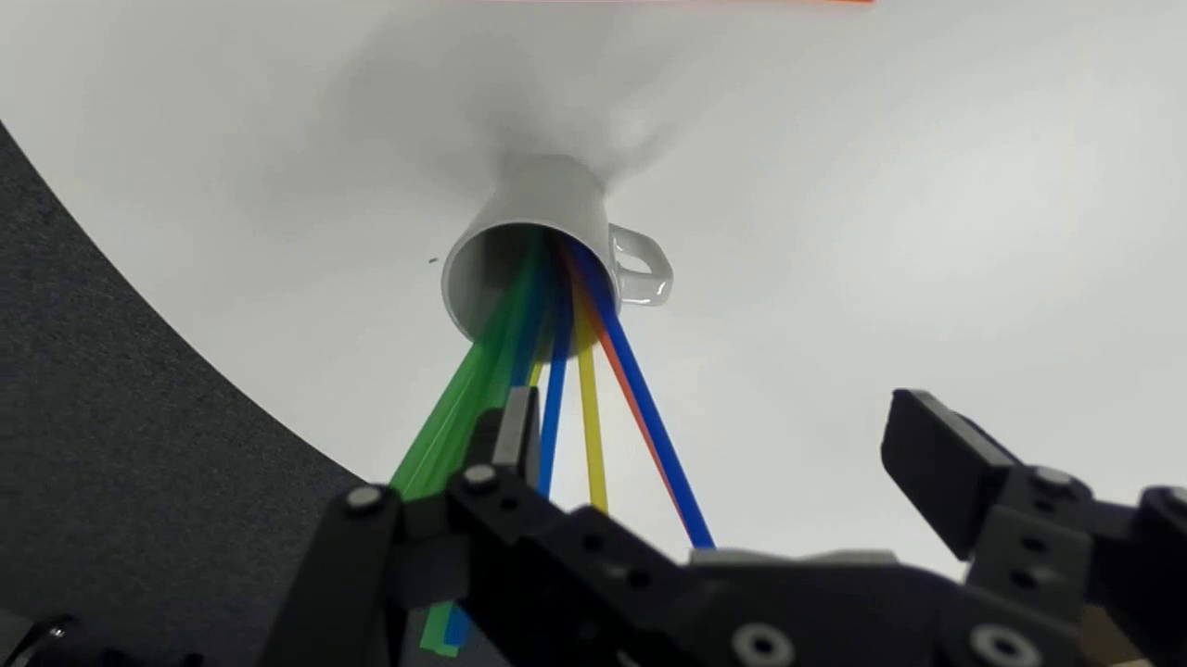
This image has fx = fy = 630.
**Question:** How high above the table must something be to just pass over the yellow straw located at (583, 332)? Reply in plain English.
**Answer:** It reaches 17.5cm.

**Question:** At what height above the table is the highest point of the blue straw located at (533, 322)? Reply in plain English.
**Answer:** Its top is 13.4cm up.

